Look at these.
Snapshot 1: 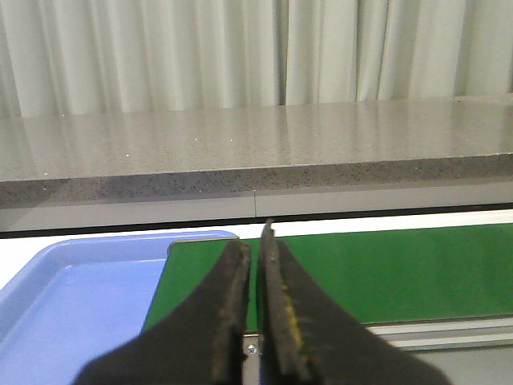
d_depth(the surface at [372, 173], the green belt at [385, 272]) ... 252 millimetres
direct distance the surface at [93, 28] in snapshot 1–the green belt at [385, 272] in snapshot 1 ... 1035 millimetres
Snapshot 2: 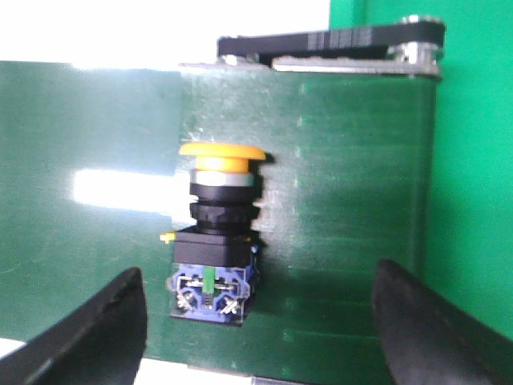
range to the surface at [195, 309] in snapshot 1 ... 78 millimetres
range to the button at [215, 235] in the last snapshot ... 177 millimetres
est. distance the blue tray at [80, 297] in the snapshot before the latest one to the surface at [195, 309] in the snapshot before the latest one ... 449 millimetres
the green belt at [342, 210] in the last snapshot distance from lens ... 199 millimetres
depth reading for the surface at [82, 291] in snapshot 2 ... 216 millimetres
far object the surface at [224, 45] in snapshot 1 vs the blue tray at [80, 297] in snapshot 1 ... the surface at [224, 45] in snapshot 1
